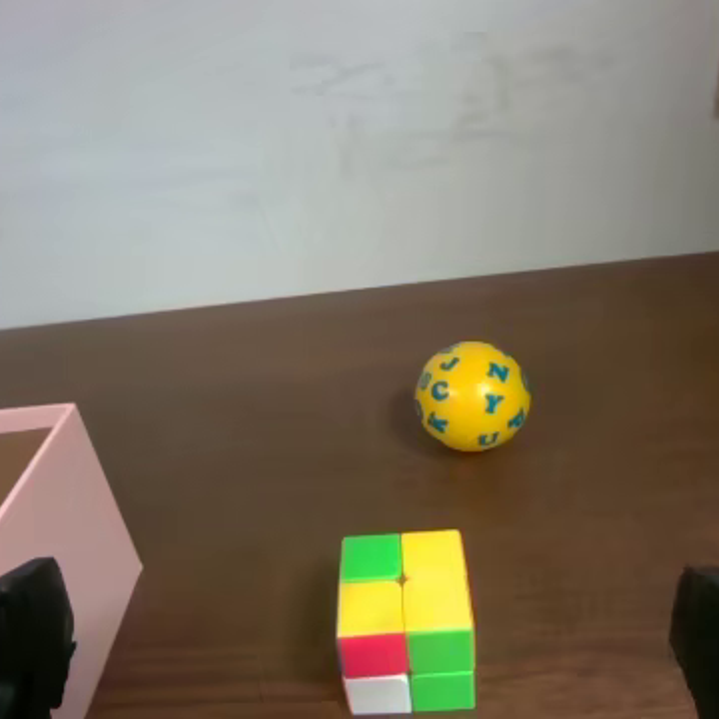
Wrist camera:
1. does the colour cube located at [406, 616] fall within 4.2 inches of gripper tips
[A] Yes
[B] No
B
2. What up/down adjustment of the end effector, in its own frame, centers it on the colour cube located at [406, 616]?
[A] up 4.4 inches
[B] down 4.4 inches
B
